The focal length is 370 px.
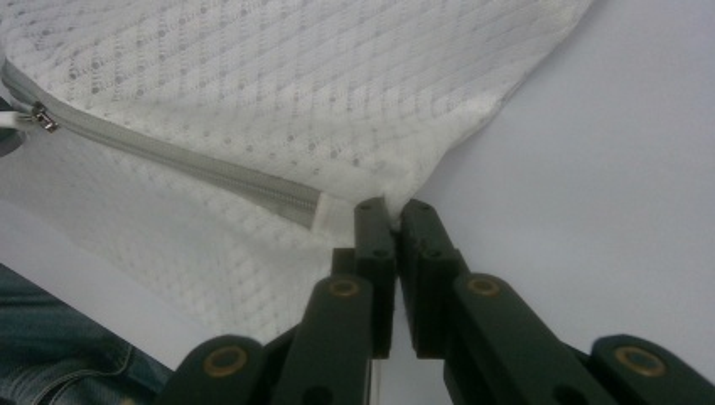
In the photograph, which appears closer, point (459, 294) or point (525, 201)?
point (459, 294)

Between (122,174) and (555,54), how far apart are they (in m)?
0.182

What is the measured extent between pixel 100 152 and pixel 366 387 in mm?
164

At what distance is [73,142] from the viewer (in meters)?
0.163

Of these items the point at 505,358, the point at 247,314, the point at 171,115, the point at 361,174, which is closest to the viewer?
the point at 505,358

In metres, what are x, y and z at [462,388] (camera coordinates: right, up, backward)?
(0.019, -0.034, -0.066)

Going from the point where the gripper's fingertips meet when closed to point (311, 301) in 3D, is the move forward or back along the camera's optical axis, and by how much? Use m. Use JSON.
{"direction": "back", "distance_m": 0.045}

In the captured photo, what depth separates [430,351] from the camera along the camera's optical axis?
0.252 ft

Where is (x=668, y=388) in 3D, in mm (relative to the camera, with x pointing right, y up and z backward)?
(41, -25, -48)

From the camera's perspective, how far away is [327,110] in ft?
0.436

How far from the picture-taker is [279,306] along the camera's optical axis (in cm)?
15.5

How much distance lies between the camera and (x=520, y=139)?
14.0 centimetres

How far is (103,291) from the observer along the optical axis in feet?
0.567

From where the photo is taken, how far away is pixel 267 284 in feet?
0.505

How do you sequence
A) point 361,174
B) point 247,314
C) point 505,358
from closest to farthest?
1. point 505,358
2. point 361,174
3. point 247,314

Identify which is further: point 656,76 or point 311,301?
point 656,76

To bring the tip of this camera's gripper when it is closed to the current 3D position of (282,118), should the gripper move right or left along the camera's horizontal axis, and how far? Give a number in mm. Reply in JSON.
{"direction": "left", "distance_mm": 36}

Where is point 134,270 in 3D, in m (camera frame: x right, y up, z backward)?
(-0.104, -0.032, -0.170)

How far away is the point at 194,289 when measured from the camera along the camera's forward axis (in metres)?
0.165

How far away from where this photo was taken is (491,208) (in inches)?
5.66

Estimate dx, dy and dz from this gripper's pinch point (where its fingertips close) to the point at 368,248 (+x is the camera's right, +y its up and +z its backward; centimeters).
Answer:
(-0.6, -0.4, 3.2)

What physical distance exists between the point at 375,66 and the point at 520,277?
9.8 cm

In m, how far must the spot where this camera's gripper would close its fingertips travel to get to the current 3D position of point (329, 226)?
0.025

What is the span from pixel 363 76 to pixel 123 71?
3.78 inches

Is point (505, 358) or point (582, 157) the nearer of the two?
point (505, 358)

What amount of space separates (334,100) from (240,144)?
37 millimetres

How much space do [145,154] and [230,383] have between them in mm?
123
